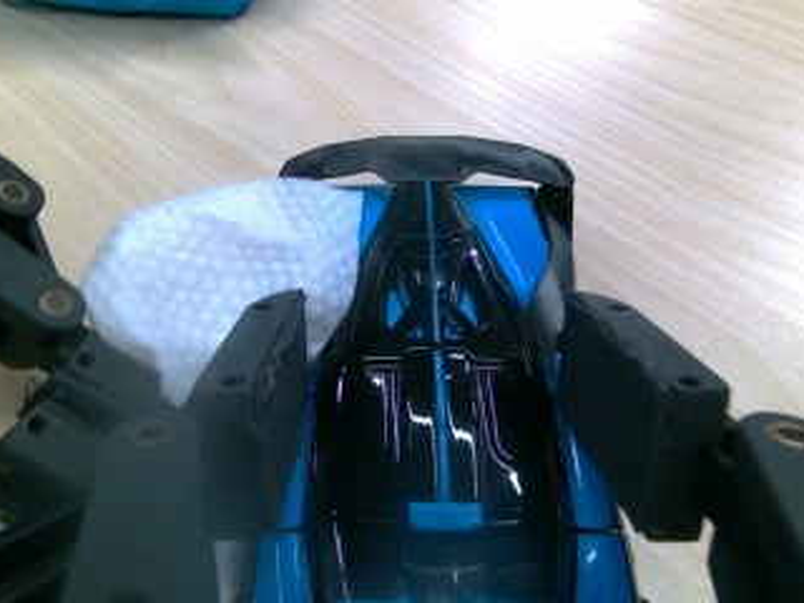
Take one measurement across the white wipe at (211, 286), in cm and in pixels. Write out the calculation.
Actual size ~ 5.6 cm
Edge pixels: (97, 328), (357, 235)
Apparent size = sqrt((357 - 97)**2 + (328 - 235)**2) = 276 px
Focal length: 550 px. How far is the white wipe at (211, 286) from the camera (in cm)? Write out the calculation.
Distance from the camera = focal length * actual size / apparent size = 550 * 5.6 / 276 = 11.2 cm
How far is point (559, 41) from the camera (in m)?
0.215
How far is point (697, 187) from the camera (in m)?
0.171
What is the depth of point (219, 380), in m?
0.064
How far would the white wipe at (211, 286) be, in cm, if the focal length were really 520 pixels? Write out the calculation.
Distance from the camera = focal length * actual size / apparent size = 520 * 5.6 / 276 = 10.6 cm
